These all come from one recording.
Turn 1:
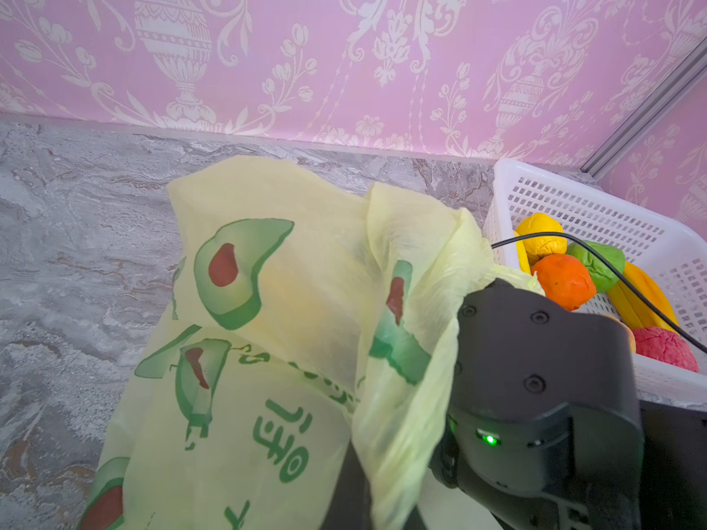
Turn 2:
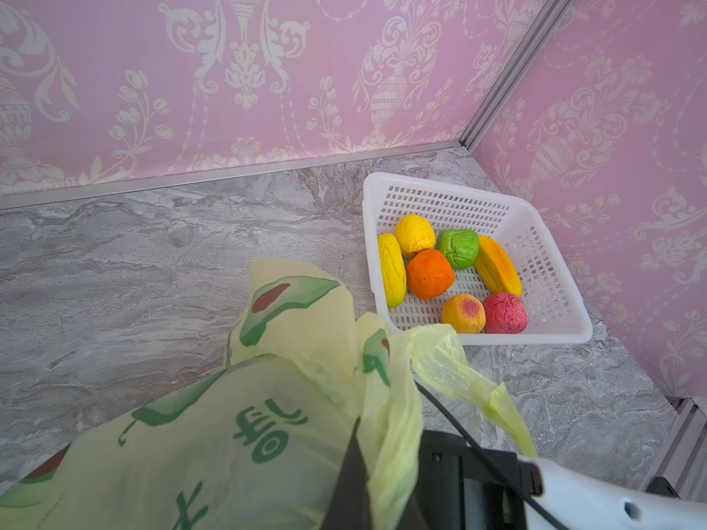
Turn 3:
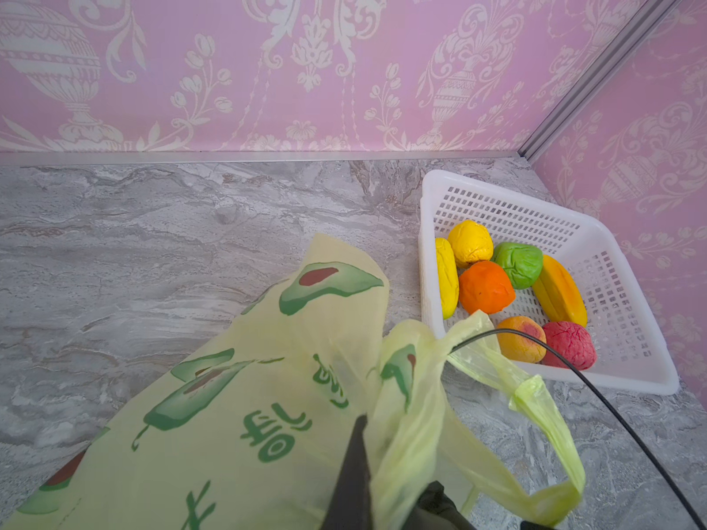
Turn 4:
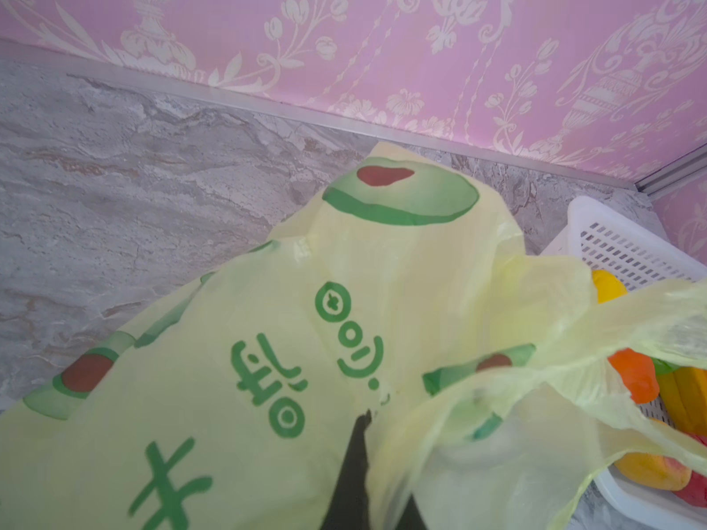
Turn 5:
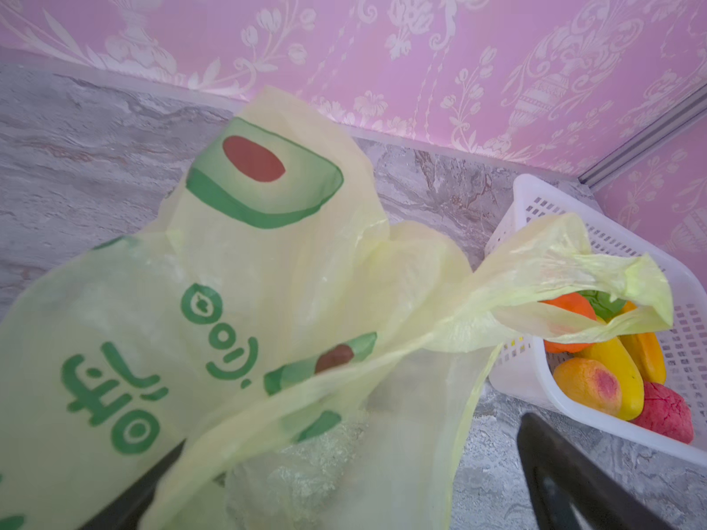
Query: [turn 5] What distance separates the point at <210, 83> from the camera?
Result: Close to 15.1 in.
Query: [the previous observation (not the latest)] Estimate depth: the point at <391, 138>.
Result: Looks like 15.5 in.
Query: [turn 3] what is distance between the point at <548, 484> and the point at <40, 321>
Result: Straight line: 23.1 in.
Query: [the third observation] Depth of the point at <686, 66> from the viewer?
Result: Its depth is about 18.8 in.
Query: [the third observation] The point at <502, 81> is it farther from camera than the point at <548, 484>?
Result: yes
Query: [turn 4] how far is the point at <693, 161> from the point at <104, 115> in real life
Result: Straight line: 35.7 in.
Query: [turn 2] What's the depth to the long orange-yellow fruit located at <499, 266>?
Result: The depth is 20.2 in.
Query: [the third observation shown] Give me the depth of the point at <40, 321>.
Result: About 12.4 in.
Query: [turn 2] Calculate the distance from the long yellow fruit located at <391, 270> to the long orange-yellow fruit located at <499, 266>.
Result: Somewhere around 8.3 in.
